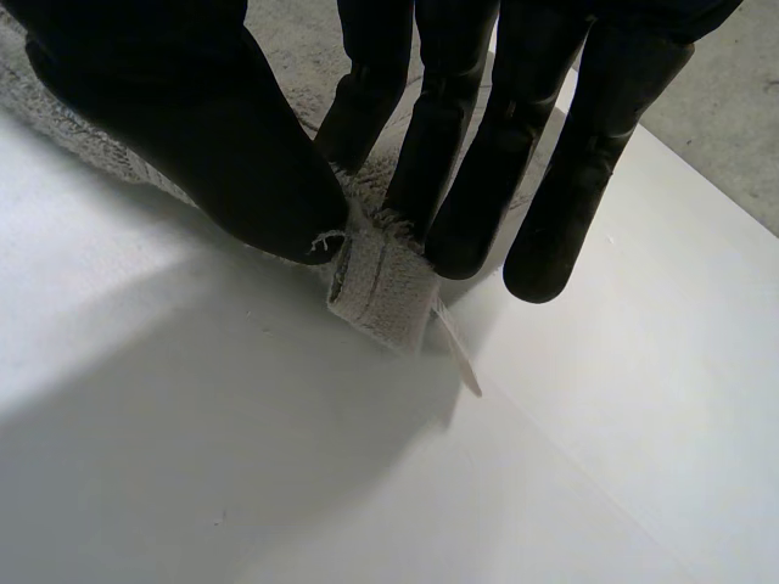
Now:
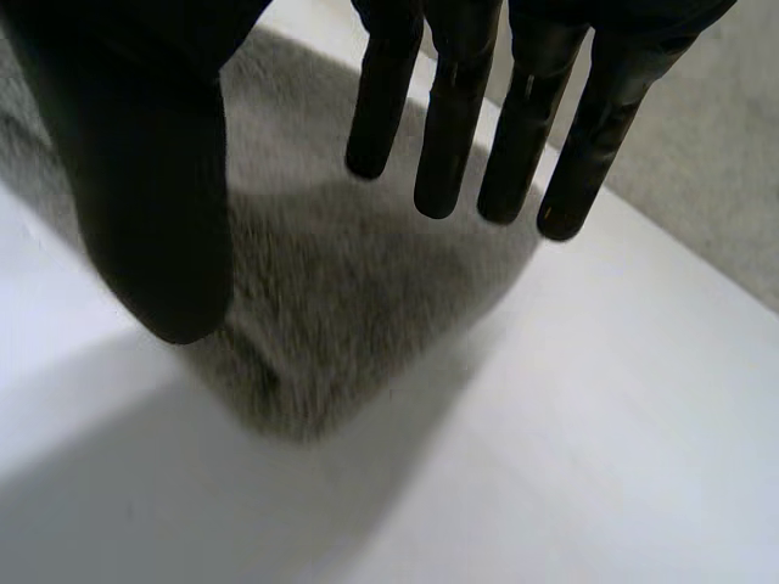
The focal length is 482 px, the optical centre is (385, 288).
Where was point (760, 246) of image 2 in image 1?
[741, 144]
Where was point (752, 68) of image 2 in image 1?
out of view
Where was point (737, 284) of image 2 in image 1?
[713, 184]
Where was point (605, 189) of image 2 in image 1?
hidden
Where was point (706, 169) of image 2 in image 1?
[694, 60]
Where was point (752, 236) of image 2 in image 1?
[734, 133]
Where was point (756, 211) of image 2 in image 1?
[741, 105]
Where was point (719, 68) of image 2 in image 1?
out of view
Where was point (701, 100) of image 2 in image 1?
out of view
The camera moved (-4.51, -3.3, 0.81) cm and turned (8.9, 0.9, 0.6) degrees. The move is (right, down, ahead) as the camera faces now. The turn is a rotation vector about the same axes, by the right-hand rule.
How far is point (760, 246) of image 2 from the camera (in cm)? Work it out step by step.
Match in image 1: (741, 144)
Lens distortion: small
With the camera's turn undone = (741, 144) rotated by (-8.9, -0.9, -0.6) degrees = (717, 220)
Disparity in x = 717 - 760 = -43 px
Pixels from centre = 717 - 385 = 332 px
Depth = (focal length × move right - pixels from centre × move ahead) / disparity = (482 × (-4.51) - 332 × 0.81) / (-43) = (-2173.82 - 268.92) / (-43) = -2442.74 / (-43) = 56.8 cm
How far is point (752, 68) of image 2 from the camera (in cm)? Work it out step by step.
Match in image 1: out of view, so can't triangulate
Depth by eye ≈ 51.3 cm
